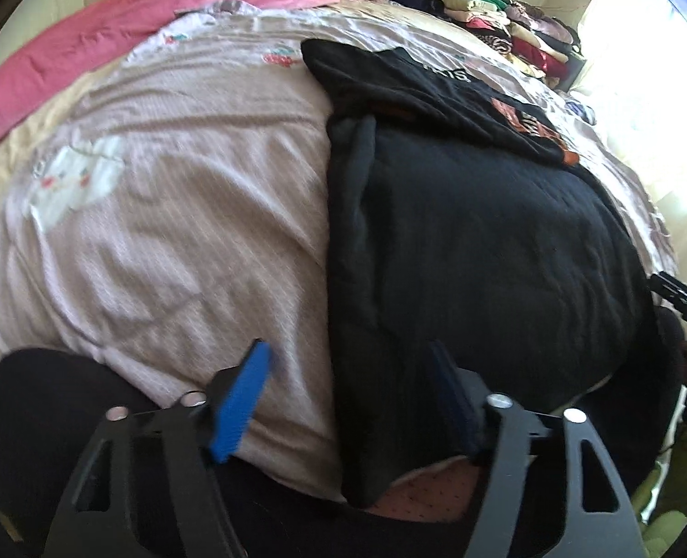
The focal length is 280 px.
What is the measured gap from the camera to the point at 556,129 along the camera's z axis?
36.2 centimetres

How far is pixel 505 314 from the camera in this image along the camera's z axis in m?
0.151

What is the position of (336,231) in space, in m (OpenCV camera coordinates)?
(-0.003, -0.022, 0.130)

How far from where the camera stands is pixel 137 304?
0.370 ft

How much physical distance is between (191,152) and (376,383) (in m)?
0.172

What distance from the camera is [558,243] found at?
184 mm

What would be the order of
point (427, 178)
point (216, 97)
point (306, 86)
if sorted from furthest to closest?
point (306, 86), point (216, 97), point (427, 178)

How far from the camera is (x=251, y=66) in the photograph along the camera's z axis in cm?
23.4

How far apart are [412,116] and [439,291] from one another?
14.4 centimetres

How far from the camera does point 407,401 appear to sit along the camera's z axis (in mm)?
128

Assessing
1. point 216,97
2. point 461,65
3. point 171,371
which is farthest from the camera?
point 461,65

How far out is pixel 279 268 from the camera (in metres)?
0.131

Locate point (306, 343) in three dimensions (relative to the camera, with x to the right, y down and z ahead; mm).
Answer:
(-17, 29, 125)

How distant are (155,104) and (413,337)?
0.290 meters

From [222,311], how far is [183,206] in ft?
0.206

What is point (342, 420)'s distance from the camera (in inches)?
4.75

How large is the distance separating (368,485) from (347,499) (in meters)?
0.023

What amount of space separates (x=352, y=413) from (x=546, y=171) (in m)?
0.302

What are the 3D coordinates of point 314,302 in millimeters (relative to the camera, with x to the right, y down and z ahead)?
(-13, 11, 129)

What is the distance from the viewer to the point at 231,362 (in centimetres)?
11.8

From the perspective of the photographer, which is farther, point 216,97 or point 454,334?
point 216,97

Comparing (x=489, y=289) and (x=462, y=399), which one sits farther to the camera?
(x=489, y=289)

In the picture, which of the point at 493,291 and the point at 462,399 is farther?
the point at 493,291
